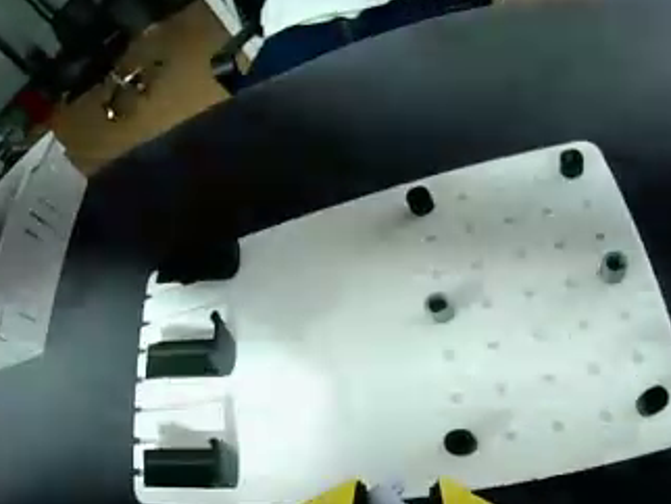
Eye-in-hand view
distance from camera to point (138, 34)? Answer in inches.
133.0 in
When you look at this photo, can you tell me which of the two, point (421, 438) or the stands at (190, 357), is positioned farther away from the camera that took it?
the stands at (190, 357)
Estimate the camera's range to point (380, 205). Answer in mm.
239 mm
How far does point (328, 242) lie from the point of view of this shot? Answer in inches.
9.5 in
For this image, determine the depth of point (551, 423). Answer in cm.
15.0 cm
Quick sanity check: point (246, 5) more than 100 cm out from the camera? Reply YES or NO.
YES
